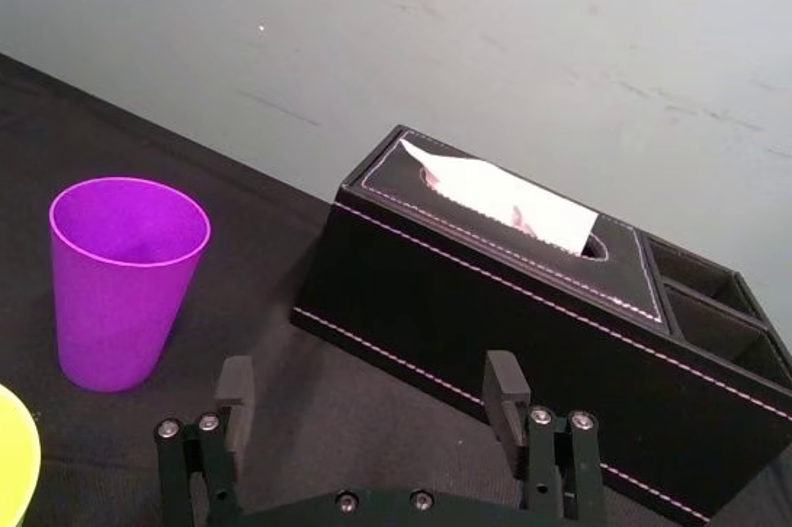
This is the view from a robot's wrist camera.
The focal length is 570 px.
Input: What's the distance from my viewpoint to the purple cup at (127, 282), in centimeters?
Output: 21.4 cm
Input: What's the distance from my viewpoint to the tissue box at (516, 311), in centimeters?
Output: 27.9 cm
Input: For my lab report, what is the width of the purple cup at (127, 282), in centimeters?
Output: 5.5 cm
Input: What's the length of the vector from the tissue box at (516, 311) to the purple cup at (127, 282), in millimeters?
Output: 181 mm
